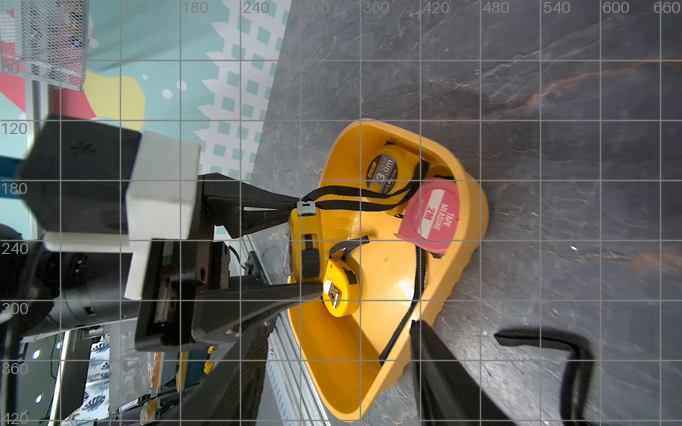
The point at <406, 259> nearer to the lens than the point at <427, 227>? no
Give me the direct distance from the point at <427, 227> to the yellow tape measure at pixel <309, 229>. The distance is about 103mm.
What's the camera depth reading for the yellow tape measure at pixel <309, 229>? The camera is 168mm from the yellow tape measure at pixel <309, 229>.
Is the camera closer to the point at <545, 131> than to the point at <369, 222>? yes
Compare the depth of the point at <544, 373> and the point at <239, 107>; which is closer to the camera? It looks like the point at <544, 373> is nearer.
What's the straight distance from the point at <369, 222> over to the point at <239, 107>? Approximately 543mm.
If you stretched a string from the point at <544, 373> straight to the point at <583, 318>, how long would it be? Estimated: 43mm.
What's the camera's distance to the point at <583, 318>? 146mm or so.
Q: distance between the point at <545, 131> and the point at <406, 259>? Just about 146mm.
